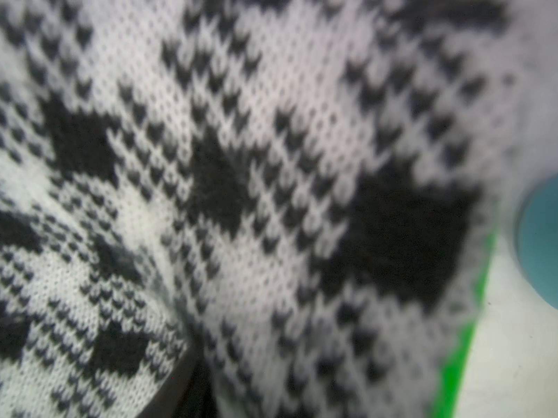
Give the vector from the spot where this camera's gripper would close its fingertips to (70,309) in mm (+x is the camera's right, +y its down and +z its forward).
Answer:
(-86, -8, 2)

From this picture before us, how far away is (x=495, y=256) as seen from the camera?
182mm

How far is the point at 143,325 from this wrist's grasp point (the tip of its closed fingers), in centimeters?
5.4

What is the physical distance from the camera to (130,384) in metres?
0.099

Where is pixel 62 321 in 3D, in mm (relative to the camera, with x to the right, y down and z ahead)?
(-95, 46, 97)

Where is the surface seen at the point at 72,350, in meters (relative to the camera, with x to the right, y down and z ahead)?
(-0.091, 0.058, 0.098)

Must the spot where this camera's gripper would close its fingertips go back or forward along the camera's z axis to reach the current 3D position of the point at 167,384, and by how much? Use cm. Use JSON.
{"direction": "back", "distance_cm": 3.4}

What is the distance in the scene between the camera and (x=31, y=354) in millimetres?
95

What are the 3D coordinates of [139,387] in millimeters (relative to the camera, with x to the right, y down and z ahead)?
(-61, 73, 99)

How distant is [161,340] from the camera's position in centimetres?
9.9

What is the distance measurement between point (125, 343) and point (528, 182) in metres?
0.272

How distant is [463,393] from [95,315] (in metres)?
0.244

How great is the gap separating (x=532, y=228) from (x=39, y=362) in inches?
11.37

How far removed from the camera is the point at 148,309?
99 mm

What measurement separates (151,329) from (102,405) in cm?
3.8

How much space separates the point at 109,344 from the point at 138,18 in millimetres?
116

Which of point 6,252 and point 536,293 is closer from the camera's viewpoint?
point 6,252

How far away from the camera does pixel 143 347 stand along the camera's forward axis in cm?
9.9

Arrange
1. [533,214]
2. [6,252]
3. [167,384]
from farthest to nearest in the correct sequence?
1. [533,214]
2. [6,252]
3. [167,384]

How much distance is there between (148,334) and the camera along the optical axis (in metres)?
0.099

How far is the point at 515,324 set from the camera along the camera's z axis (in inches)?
7.28

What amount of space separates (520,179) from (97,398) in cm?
28.5

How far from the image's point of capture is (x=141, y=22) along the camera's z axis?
50 mm

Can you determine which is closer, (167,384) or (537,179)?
(167,384)

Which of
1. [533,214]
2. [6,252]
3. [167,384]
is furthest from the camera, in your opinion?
[533,214]

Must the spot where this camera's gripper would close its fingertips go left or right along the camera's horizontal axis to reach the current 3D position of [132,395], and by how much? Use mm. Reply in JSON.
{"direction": "left", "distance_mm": 58}

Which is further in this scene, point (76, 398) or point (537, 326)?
point (537, 326)
